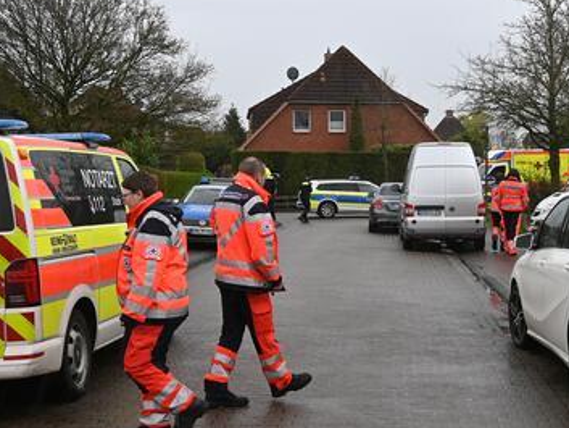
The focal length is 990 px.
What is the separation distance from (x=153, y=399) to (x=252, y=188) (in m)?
1.71

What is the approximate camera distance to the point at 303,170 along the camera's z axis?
4961 cm

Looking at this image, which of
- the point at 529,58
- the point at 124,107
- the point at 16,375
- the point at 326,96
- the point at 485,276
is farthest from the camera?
the point at 326,96

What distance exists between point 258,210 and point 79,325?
1.69m

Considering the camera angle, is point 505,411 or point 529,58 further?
point 529,58

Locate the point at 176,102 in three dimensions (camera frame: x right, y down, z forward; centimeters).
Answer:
(-394, -410, 3711)

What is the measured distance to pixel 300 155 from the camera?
49.8 meters

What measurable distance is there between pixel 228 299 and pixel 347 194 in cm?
3170

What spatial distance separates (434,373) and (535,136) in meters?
24.4

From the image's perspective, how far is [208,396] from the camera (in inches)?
278

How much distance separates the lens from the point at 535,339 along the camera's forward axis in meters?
8.47

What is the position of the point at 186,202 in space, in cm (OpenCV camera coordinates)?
(-222, -25, 2291)

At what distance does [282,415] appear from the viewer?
6790 mm

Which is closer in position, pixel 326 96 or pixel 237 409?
pixel 237 409

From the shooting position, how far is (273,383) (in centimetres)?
718

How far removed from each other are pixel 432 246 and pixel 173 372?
14491 mm

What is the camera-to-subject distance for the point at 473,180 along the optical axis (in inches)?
810

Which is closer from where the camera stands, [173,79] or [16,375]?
[16,375]

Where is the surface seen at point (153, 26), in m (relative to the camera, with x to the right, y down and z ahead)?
(-4.57, -6.60, 35.69)

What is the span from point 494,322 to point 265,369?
4.50 metres

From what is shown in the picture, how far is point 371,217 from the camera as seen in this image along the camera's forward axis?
2850cm

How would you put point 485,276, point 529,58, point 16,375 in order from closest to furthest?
point 16,375 → point 485,276 → point 529,58
